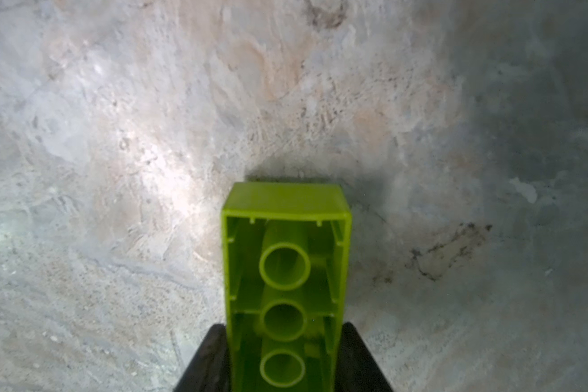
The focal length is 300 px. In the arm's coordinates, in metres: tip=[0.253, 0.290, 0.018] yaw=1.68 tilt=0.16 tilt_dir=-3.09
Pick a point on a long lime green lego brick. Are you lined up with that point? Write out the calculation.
Long lime green lego brick: at (285, 275)
Spot straight below the gripper: (278, 339)
Error right in the picture ≈ 0.001 m
Error up in the picture ≈ 0.027 m
Picture right, in the arm's axes = (cos(yaw), sin(yaw)) = (cos(1.68), sin(1.68)) = (-0.109, 0.994)
Picture up, in the arm's axes = (-sin(yaw), cos(yaw)) = (-0.994, -0.109)
Move = error right * picture right + error up * picture up = 0.001 * (-0.109, 0.994) + 0.027 * (-0.994, -0.109) = (-0.027, -0.002) m
Target = tip + move = (0.253, 0.290) + (-0.027, -0.002) = (0.226, 0.288) m
Distance to move = sqrt((-0.027)^2 + (-0.002)^2) = 0.027 m
Lined up (within 0.02 m)? 0.027 >= 0.02, so no
